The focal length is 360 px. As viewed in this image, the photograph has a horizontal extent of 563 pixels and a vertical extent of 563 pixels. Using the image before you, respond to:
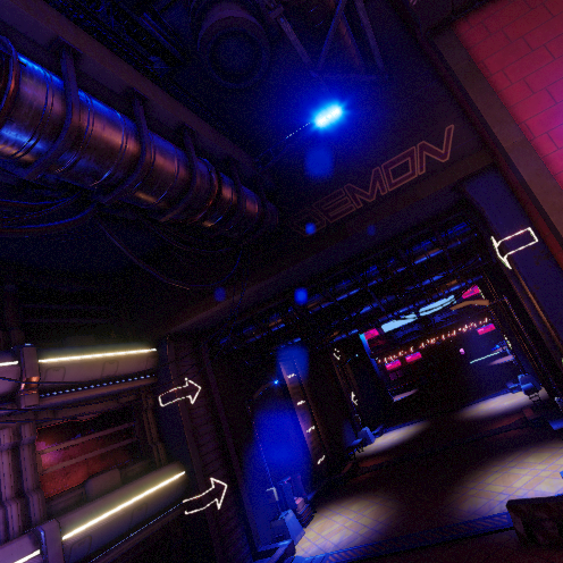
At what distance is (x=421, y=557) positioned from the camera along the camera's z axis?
10.6m

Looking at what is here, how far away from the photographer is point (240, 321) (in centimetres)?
1698

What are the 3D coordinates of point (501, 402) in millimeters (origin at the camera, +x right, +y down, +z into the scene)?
(14216, 7712, 22989)

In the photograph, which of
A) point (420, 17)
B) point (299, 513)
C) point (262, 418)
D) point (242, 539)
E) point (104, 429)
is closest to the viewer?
point (420, 17)

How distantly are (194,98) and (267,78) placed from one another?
538 centimetres

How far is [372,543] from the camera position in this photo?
12.5 metres

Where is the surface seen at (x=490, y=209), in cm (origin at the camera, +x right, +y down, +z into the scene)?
(613, -212, 1005)

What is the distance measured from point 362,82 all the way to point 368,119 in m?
1.48

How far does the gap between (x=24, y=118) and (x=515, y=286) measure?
1322 centimetres

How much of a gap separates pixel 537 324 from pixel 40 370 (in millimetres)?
15183

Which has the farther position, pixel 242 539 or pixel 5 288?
pixel 242 539

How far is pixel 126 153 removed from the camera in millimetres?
7304

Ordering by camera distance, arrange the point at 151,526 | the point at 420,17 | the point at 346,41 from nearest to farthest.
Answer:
the point at 420,17
the point at 346,41
the point at 151,526

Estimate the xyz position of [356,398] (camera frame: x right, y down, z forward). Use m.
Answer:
(6.49, 9.77, 30.94)

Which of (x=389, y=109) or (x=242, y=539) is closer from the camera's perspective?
(x=389, y=109)

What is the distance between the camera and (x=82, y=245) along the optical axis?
44.0 feet

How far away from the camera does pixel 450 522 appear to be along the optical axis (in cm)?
1173

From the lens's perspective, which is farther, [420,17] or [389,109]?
[389,109]

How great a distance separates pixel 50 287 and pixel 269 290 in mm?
7990

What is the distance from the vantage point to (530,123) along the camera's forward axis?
794 centimetres

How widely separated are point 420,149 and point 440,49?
282cm

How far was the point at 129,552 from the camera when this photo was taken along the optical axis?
494 inches

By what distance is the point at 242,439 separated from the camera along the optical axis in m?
17.5
